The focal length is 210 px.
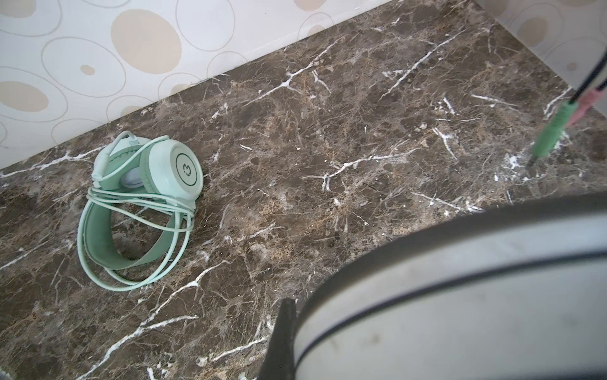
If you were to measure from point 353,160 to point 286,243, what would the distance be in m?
0.19

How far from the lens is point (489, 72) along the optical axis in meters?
0.44

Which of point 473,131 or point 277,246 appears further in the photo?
point 473,131

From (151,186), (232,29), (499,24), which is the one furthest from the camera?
(499,24)

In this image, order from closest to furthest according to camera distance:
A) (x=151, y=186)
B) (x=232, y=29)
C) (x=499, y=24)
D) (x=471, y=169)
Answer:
(x=151, y=186) < (x=471, y=169) < (x=232, y=29) < (x=499, y=24)

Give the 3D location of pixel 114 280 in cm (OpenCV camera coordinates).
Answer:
(-30.9, 14.0, 35.1)

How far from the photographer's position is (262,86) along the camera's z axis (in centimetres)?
45.9

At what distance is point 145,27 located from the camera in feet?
1.19

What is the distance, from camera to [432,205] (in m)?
0.36

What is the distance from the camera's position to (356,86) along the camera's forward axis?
446 mm

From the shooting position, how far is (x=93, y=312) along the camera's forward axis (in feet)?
1.11

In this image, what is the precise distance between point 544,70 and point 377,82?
1.108ft

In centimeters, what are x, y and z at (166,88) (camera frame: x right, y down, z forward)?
(-28.9, -20.3, 45.6)

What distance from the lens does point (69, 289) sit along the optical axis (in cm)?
35.1

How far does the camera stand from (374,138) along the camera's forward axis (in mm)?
407

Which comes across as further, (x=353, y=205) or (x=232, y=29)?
(x=232, y=29)

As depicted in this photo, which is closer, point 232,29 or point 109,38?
point 109,38

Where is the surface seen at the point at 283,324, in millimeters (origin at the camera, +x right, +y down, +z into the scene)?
(-7, 46, 78)

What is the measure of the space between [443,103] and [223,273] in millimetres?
507

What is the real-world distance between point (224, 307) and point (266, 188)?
7.48 inches

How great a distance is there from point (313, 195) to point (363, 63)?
0.30m

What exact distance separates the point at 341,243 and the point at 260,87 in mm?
344

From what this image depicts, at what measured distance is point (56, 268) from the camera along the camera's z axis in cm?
36.3
